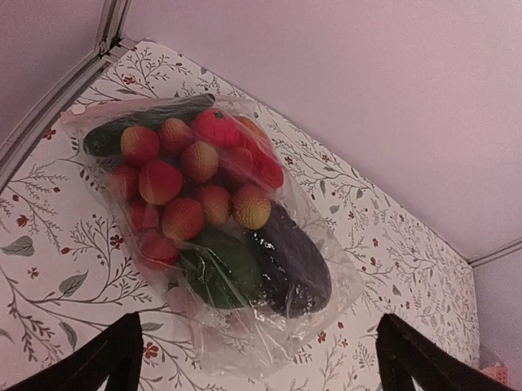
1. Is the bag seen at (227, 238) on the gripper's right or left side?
left
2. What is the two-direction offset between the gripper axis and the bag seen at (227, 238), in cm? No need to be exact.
3 cm to the left, 5 cm down
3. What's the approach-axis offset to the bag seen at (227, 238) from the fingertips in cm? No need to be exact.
13 cm
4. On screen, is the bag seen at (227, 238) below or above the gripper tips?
above
